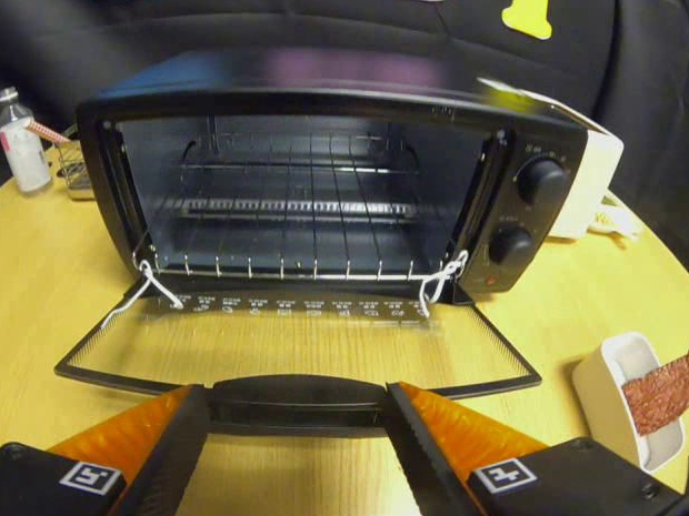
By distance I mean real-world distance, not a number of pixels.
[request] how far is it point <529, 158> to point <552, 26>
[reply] Approximately 789 millimetres.
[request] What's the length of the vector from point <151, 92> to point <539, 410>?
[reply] Approximately 362 millimetres.
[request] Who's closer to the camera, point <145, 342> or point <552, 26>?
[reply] Point <145, 342>.
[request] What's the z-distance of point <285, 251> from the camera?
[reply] Approximately 319 millimetres.
